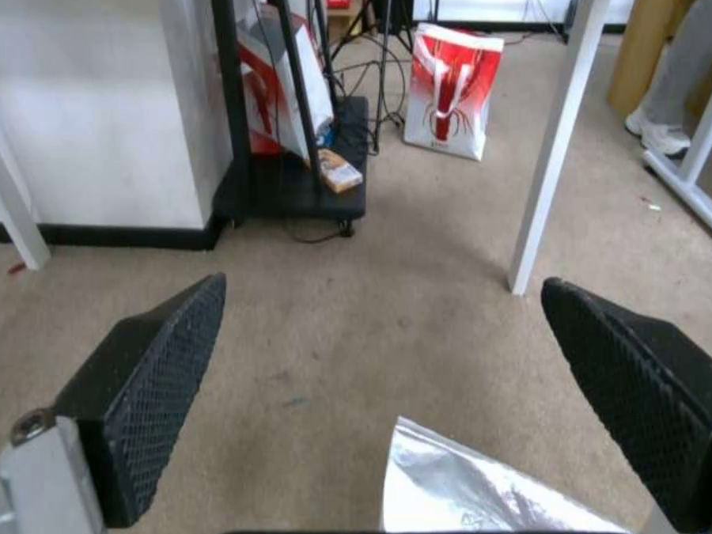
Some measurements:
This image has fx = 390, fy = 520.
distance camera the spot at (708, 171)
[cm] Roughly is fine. It's 134 cm away.
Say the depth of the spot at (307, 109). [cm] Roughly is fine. That's 95 cm.
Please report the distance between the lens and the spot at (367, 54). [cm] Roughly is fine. That's 215 cm.
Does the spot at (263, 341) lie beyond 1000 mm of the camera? No
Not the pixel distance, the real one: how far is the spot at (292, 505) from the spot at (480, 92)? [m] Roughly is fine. Around 1.08 m, point to point.
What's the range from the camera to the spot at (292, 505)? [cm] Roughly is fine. About 59 cm from the camera.
